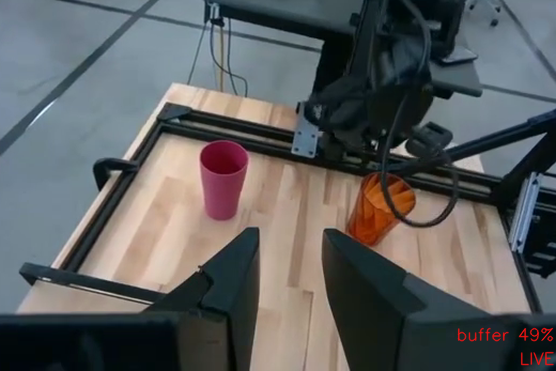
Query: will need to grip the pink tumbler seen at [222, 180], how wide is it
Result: approx. 6.5 cm
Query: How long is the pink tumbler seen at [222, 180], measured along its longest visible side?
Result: approx. 14.3 cm
